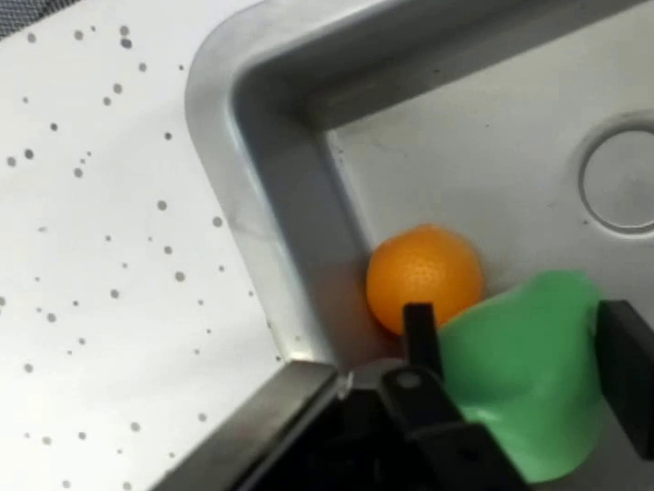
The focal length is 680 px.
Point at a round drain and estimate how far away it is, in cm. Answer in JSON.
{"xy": [635, 176], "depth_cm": 23.3}
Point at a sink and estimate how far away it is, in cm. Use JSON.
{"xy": [504, 160], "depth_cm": 23.9}
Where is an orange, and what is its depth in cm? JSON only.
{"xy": [426, 269], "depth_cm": 21.6}
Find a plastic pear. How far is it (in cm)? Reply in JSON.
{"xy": [535, 389], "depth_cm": 13.8}
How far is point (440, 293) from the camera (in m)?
0.22
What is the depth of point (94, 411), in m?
0.22
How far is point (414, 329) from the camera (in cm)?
14.9
